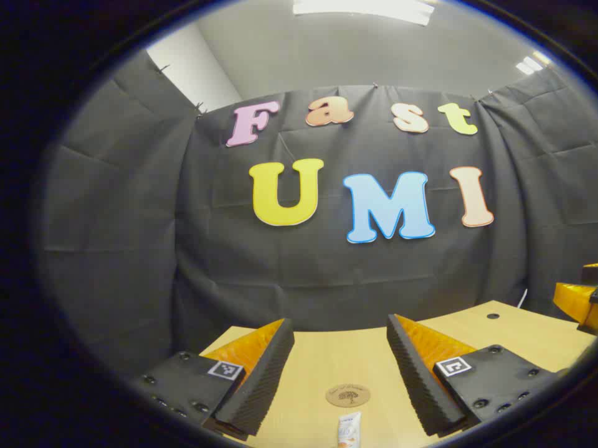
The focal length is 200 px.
- I'd like the distance from the camera to the pale wooden tabletop near 344,361. Use m.
- 0.45 m.
- Less than 0.58 m from the camera: is that where point 378,216 is?
- No.
- Compute the depth of point 174,195 in camera coordinates. Use m.
- 1.11 m.
